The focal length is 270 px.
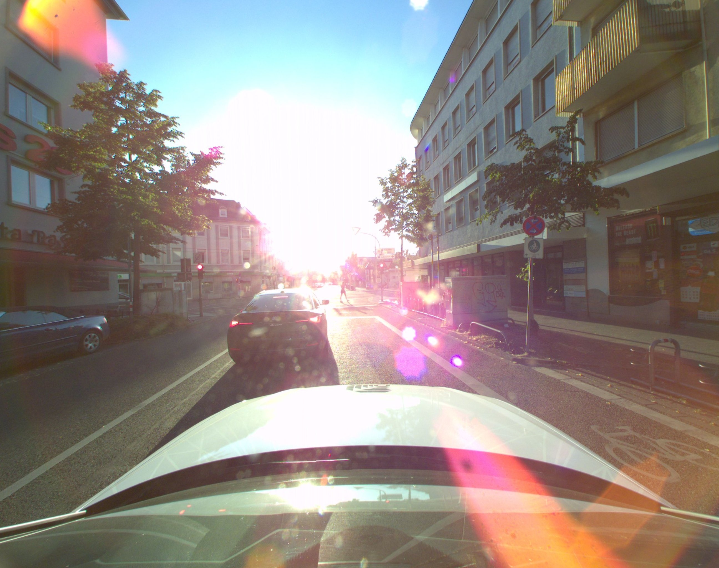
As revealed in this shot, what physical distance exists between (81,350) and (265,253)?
41338mm

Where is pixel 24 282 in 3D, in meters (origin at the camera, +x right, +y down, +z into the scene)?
(-12.21, -0.01, 9.66)

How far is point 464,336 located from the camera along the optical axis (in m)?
7.27

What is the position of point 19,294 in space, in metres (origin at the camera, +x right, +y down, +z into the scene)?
(-12.34, 0.43, 9.61)

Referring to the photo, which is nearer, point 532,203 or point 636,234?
point 532,203

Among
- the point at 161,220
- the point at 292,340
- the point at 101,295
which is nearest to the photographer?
the point at 292,340

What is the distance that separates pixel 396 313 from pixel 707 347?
9906 mm

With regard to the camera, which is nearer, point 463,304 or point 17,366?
point 17,366

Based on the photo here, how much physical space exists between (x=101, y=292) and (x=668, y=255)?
2146cm

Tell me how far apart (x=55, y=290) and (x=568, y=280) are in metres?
20.0

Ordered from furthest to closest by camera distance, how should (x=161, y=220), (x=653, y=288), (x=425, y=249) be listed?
(x=425, y=249)
(x=161, y=220)
(x=653, y=288)

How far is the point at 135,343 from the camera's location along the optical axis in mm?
8296

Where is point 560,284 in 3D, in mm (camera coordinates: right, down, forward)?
(8276, 95, 11358)

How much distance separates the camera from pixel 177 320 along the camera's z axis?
10.8 metres

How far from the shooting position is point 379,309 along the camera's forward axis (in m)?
16.1

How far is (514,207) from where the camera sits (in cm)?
670

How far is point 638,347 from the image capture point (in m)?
5.45

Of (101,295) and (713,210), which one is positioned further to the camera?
(101,295)

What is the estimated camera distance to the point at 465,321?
27.3 feet

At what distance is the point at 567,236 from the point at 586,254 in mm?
969

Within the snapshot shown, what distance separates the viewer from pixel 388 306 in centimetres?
1698

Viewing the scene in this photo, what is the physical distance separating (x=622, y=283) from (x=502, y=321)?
3.66 metres

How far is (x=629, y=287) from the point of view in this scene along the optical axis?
8145mm
